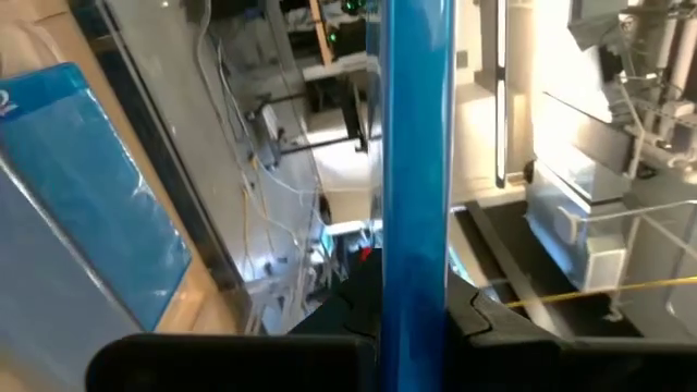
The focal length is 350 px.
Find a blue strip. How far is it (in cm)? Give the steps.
Location: (417, 66)
Opposite edges: (384, 195), (448, 196)
Span in pixels = sqrt((448 - 384)^2 + (196 - 195)^2) = 64 px
Real span ≈ 1.1 cm
Distance from the camera = focal length * real span / span in pixels = 350 * 1.1 / 64 = 6.0 cm
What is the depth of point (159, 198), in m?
0.313
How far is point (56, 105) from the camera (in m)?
0.215
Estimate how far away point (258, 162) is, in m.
3.153
